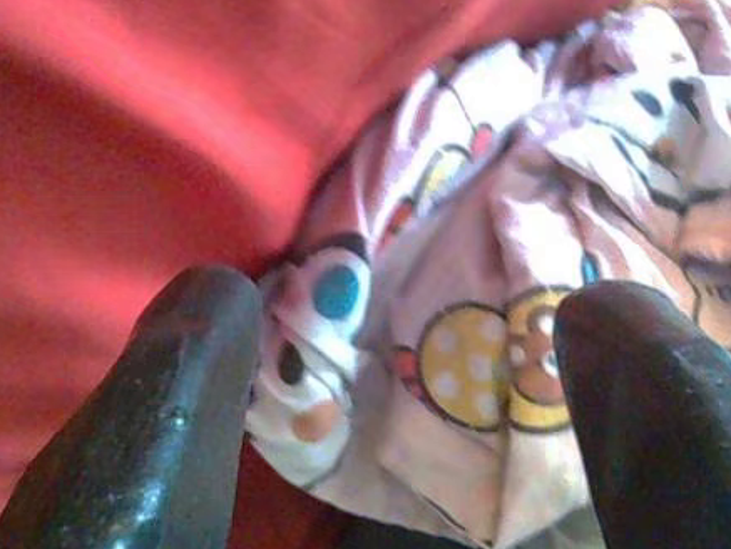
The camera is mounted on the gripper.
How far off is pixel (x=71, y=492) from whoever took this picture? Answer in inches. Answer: 2.3 in, roughly.
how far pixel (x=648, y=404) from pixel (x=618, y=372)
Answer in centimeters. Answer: 0.9 cm
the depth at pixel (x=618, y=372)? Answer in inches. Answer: It's about 3.3 in away.
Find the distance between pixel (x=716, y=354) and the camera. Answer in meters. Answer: Roughly 0.075 m from the viewpoint.
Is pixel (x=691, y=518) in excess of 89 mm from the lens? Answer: no
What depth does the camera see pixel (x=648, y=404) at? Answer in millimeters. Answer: 74 mm or so.
